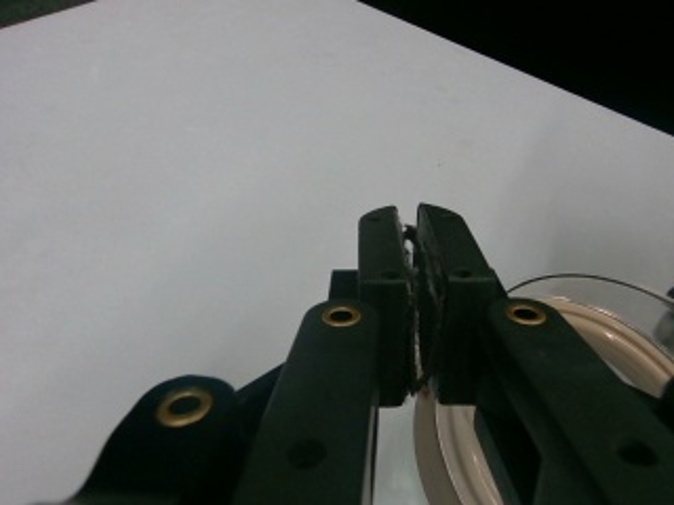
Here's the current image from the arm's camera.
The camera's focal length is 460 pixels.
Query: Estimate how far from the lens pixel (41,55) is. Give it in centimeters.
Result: 33.0 cm.
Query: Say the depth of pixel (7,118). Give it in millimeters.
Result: 279 mm from the camera.
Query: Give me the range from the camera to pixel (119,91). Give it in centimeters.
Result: 31.8 cm from the camera.
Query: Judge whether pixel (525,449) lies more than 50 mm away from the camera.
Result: yes
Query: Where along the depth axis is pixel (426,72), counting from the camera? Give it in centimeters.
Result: The camera is 41.8 cm from pixel (426,72).
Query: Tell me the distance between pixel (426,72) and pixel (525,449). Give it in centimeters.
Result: Estimated: 40.6 cm.
